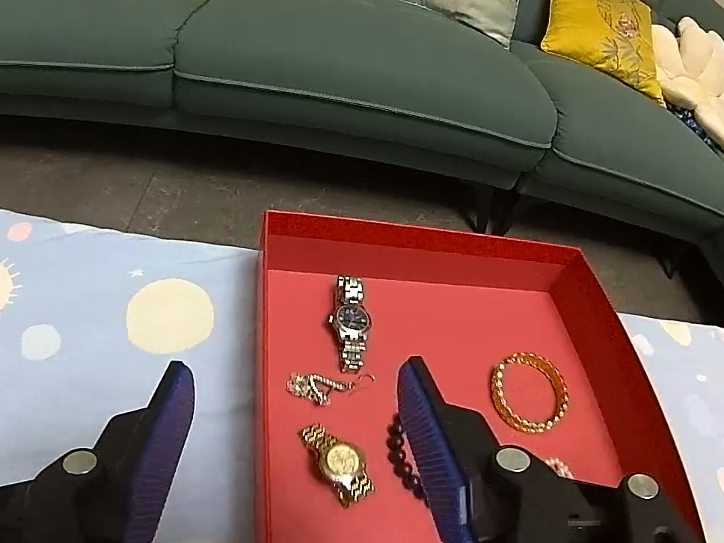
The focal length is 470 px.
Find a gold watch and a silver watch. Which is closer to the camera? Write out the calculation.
Gold watch: at (342, 465), depth ≈ 20.0 cm
Silver watch: at (350, 323), depth ≈ 26.6 cm
Compare the depths: 20.0 < 26.6
Answer: gold watch
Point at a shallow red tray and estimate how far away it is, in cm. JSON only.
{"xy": [606, 312], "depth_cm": 26.8}
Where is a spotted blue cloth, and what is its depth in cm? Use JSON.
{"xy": [12, 353], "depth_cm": 22.0}
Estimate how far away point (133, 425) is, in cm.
9.1
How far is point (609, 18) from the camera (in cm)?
92.4
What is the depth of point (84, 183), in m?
0.925
